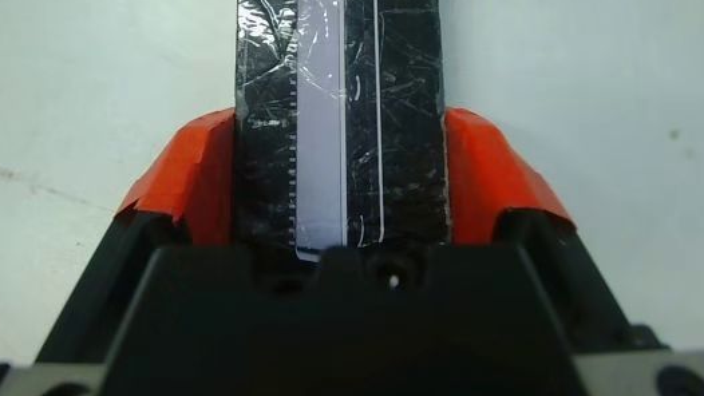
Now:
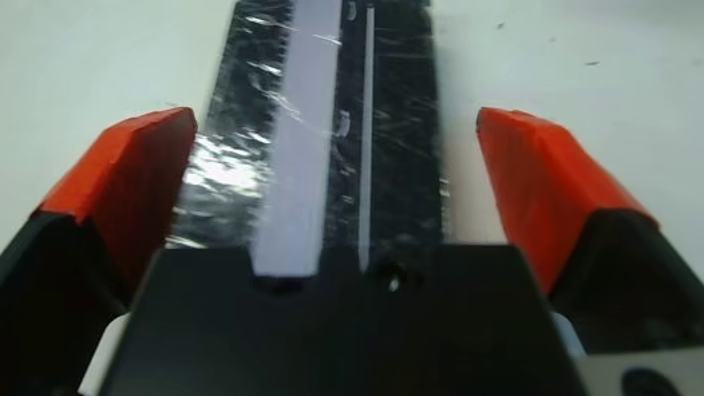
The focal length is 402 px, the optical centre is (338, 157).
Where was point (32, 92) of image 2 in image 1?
out of view
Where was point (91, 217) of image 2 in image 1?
on the gripper
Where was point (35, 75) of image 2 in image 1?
out of view
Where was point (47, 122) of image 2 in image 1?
out of view
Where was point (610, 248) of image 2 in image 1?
on the gripper
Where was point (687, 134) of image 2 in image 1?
out of view
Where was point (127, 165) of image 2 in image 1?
on the gripper
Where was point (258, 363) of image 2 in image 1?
on the gripper
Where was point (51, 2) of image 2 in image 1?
out of view
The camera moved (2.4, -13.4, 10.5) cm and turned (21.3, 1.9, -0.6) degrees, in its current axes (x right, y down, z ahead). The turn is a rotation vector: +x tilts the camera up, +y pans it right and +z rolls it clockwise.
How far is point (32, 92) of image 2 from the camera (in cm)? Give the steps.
Match in image 1: out of view, so can't triangulate
Depth by eye ≈ 16.9 cm
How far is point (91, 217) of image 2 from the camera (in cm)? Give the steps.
Match in image 1: it moves with the camera, so can't triangulate
Depth by eye ≈ 7.6 cm
